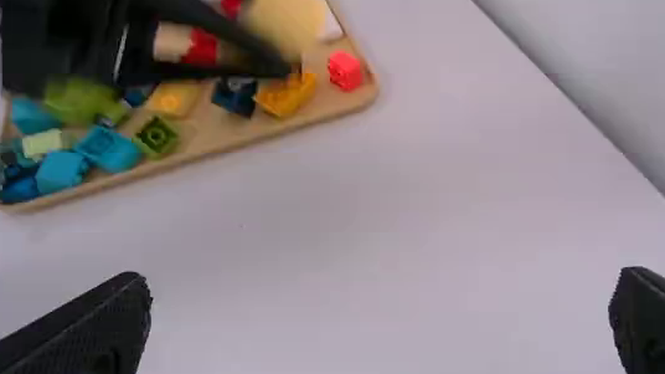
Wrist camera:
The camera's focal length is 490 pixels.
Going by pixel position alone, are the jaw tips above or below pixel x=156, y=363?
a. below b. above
b
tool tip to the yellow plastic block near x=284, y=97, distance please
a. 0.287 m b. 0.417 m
b
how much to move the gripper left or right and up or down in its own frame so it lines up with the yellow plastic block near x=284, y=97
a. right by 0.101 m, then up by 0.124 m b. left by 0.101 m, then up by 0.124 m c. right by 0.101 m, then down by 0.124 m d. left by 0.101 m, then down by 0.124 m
d
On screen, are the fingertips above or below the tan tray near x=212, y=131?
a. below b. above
a
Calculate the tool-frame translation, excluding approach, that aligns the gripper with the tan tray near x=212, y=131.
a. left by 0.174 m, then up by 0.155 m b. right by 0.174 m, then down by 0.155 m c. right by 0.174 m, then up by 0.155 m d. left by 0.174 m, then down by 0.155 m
d
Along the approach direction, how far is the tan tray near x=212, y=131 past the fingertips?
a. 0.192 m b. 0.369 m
b
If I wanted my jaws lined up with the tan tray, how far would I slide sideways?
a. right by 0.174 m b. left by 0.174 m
b
